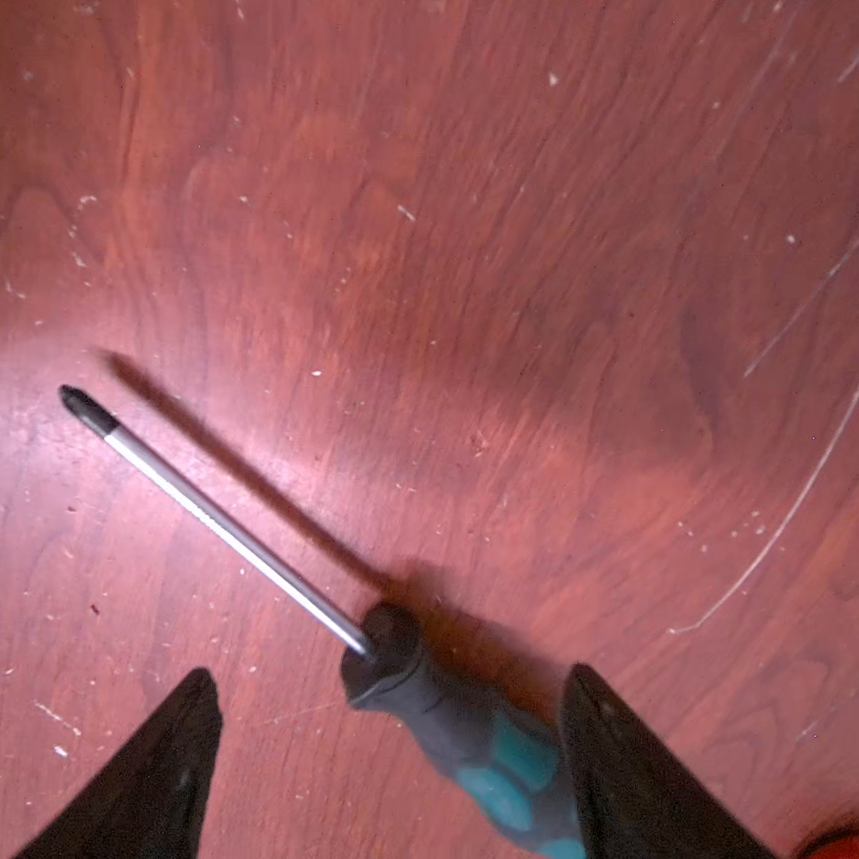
To face the screwdriver near (490, 746) head-on, the hand should translate 3.0 centimeters right and 5.8 centimeters down.
The z-distance from the camera to the screwdriver near (490, 746) is 14.3 centimeters.
